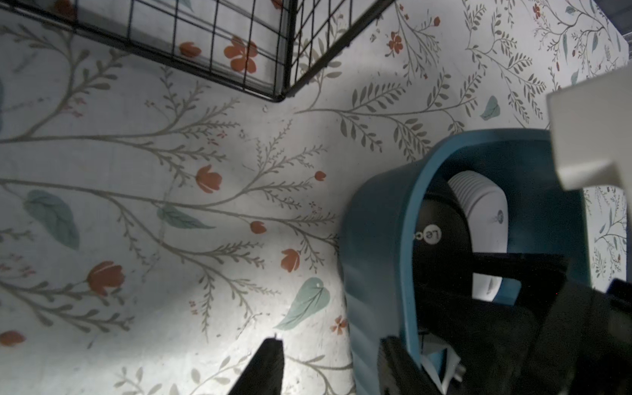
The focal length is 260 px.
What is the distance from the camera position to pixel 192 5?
0.12m

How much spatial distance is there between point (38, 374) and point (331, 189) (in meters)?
0.14

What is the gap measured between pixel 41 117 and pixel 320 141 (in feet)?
0.38

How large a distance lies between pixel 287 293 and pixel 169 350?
0.06m

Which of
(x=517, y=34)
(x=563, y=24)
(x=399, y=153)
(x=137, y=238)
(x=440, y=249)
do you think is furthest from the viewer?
(x=563, y=24)

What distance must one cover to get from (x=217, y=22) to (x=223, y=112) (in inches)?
1.55

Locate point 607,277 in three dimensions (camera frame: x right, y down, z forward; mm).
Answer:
(409, 105, 338)

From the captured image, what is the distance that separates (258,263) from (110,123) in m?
0.08

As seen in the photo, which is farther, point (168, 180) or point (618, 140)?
point (168, 180)

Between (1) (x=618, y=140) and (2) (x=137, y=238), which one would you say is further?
(2) (x=137, y=238)

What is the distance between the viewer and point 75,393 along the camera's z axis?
98 millimetres

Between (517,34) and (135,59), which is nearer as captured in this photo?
(135,59)

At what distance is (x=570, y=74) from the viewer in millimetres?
301

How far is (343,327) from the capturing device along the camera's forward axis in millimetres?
151

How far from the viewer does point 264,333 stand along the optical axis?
13.0 cm

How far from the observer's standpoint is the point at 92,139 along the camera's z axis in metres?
0.10

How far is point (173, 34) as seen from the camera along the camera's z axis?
0.12 meters

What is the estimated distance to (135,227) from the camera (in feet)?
0.35

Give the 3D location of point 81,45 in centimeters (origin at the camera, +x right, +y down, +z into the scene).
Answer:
(-9.0, -5.4, 10.3)

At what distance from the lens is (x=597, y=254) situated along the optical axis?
1.070 feet

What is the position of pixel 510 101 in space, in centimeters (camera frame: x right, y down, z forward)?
(18.6, -8.5, 23.8)

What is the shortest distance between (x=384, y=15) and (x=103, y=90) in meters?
0.16

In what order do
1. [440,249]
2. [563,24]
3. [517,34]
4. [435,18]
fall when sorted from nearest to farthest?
[440,249]
[435,18]
[517,34]
[563,24]
